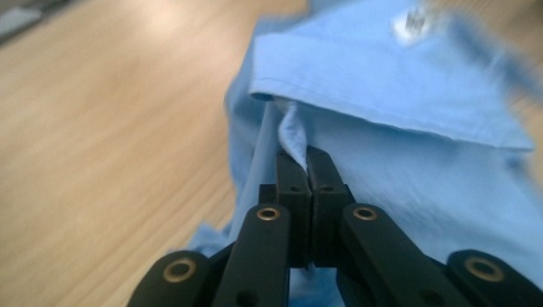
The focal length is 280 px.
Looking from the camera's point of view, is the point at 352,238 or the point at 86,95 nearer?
the point at 352,238

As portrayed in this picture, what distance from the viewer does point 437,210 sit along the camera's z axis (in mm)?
136

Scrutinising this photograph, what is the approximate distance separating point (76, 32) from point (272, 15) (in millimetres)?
234

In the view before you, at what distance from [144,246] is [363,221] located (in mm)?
143

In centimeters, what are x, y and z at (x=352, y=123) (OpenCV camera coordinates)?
(4.0, -1.4, 13.7)

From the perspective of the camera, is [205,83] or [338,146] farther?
[205,83]

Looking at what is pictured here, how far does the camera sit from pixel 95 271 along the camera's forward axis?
16.0 cm

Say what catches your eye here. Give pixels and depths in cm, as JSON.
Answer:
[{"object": "blue cloth", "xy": [291, 137], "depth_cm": 10.4}]

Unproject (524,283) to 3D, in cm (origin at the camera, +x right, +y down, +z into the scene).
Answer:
(4.7, 2.4, 5.1)

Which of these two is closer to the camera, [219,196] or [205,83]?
[219,196]

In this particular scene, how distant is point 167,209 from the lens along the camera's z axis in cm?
17.5

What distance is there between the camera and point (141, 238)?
0.167 meters

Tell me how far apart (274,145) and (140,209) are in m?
0.115

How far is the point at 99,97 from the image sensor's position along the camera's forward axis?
0.247 m

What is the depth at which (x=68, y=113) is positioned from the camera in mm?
243

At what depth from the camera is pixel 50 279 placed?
0.162m

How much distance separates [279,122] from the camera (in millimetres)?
112

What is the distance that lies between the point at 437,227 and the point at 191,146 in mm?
158
